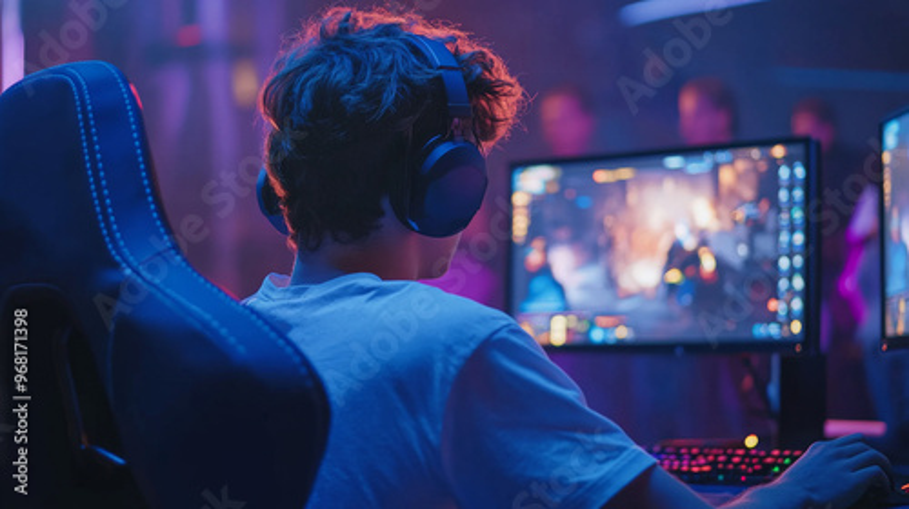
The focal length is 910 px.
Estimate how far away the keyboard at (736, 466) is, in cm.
111.8
